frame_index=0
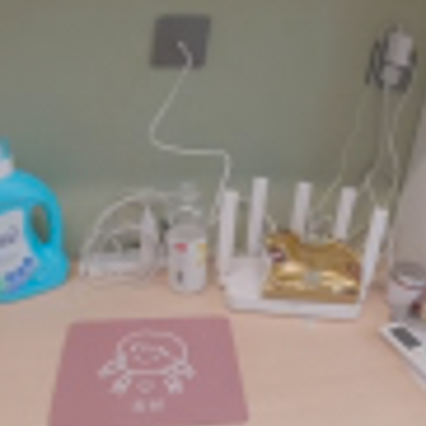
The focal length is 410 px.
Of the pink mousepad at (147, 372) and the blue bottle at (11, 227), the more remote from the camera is the blue bottle.
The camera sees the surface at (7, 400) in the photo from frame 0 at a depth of 46.9 centimeters.
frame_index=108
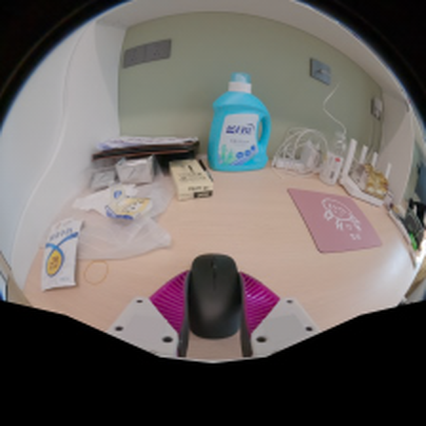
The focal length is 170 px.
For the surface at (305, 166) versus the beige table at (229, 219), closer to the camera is the beige table at (229, 219).
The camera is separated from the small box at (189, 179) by 33.5 centimeters.
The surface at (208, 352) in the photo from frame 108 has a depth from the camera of 12.4 centimeters.
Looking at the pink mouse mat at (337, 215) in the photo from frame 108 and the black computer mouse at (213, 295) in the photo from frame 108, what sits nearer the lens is the black computer mouse.
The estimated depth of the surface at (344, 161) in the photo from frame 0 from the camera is 75.9 centimeters.
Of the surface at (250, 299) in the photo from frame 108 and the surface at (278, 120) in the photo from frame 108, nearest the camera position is the surface at (250, 299) in the photo from frame 108.
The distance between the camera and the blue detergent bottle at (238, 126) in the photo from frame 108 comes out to 36.8 centimeters.
